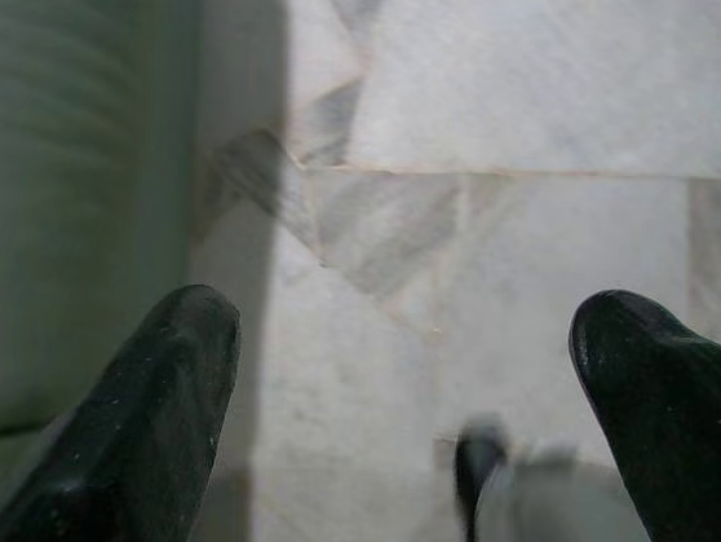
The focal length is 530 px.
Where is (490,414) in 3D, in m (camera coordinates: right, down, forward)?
(0.166, 0.185, 0.676)

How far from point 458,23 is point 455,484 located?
609mm

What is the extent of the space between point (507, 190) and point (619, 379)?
638 mm

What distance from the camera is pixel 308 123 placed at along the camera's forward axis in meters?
0.747

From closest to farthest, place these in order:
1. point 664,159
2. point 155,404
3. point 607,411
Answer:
point 155,404, point 607,411, point 664,159

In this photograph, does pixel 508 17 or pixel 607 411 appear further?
pixel 508 17

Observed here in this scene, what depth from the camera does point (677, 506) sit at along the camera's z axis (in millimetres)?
71

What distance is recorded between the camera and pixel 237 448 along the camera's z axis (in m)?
0.724

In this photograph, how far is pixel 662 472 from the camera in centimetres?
7.5

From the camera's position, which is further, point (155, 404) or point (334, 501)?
point (334, 501)

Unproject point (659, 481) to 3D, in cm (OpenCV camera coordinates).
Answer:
(4.3, 3.1, 7.5)

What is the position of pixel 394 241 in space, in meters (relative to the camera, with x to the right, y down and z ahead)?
(0.045, -0.039, 0.711)

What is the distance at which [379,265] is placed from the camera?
71.1 centimetres

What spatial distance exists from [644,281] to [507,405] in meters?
0.236

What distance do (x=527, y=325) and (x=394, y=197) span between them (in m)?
0.242

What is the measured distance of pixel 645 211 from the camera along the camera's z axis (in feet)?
2.204

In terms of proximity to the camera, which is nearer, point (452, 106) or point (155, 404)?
point (155, 404)

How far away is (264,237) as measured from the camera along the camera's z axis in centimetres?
74.2

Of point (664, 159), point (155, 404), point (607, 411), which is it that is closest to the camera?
point (155, 404)

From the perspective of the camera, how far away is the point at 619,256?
67.2 centimetres

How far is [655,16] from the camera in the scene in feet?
2.250

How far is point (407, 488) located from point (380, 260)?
0.983 feet
